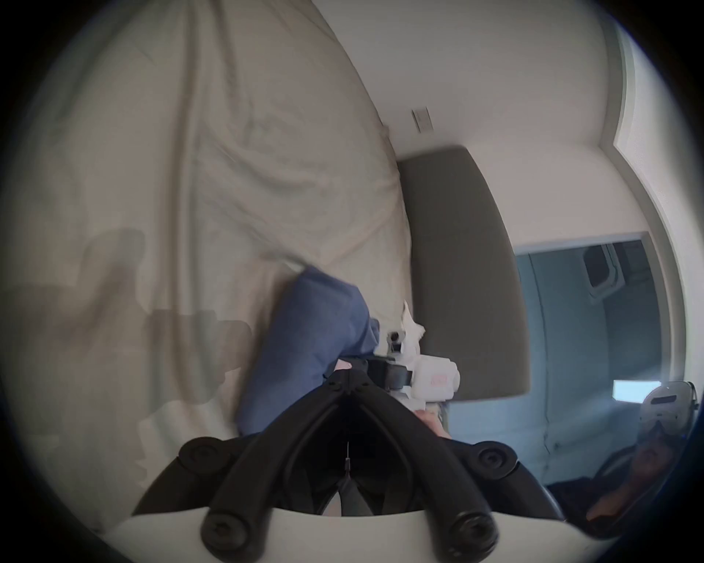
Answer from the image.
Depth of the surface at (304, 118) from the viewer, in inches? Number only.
10.5
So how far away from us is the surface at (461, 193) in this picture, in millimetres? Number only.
963
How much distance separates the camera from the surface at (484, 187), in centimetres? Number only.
91.3
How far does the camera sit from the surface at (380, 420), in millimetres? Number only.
66
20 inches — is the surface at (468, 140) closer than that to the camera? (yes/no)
No.
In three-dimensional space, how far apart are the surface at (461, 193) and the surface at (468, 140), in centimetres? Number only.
55.5
